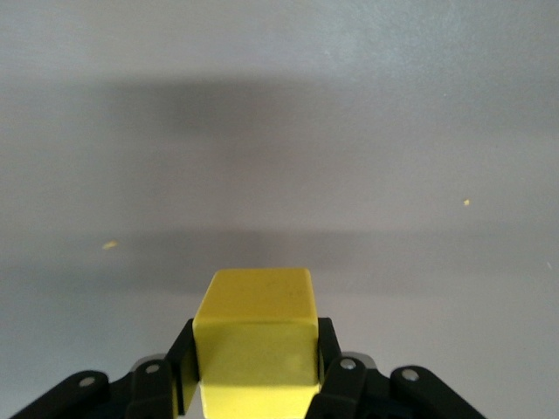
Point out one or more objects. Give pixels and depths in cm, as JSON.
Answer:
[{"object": "small bright yellow cube", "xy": [255, 335], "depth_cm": 13.1}]

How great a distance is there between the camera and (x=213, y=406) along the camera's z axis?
5.43 inches

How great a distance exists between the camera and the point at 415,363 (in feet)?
0.908

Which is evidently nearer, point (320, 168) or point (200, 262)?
point (320, 168)

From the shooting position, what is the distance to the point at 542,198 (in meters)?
0.220

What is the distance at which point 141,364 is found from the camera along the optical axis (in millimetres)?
116

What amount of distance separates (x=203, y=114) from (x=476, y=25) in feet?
0.532

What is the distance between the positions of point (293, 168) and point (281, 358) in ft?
0.396

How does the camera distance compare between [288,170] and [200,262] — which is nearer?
[288,170]

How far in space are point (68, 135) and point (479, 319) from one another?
321 mm

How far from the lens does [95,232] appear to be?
0.240m

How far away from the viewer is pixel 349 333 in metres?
0.266

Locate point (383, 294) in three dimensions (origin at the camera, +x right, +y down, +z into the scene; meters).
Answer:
(0.076, 0.063, 0.252)

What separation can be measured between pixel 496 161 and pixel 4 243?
13.61 inches

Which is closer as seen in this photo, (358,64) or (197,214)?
(358,64)

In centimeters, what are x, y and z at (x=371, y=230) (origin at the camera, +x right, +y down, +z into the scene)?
(6.2, 1.3, 23.2)

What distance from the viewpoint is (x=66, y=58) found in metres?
0.197

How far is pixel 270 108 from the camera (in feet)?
0.671
